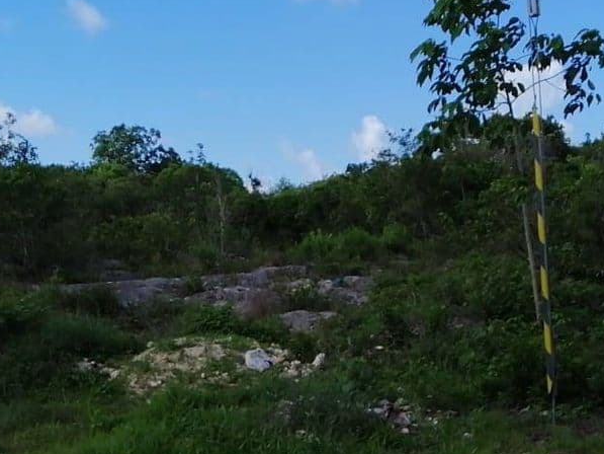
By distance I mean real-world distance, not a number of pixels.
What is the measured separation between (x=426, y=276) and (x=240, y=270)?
5.94m

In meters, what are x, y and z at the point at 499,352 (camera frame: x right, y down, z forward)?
(1.71, 1.08, 7.26)

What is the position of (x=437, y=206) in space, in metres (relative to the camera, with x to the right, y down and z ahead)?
(2.99, -0.45, 18.53)

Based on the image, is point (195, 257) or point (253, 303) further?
point (195, 257)

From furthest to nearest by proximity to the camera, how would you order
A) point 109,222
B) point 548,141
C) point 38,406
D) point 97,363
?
point 109,222
point 548,141
point 97,363
point 38,406

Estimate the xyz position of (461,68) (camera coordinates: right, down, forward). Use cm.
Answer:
(141, -139, 741)

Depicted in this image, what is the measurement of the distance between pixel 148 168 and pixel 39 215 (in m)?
18.8

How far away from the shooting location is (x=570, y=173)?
12.5 m

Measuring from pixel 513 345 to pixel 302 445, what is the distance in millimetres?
2668

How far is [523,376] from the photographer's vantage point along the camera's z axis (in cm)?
693

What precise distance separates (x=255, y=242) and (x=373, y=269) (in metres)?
5.35

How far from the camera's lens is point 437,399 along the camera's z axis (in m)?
6.92

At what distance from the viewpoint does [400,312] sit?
9.04 metres

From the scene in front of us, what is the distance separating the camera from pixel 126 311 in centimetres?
1133

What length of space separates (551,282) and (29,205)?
38.7 feet

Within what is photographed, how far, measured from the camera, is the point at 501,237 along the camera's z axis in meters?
10.6

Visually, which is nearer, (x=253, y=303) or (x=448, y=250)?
(x=253, y=303)

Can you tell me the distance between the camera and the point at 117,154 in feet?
123

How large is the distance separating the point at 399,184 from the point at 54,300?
956 centimetres

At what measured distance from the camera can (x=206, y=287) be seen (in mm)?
13815

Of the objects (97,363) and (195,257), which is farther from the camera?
(195,257)

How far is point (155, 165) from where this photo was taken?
120 ft

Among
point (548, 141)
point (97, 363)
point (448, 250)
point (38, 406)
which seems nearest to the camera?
point (38, 406)
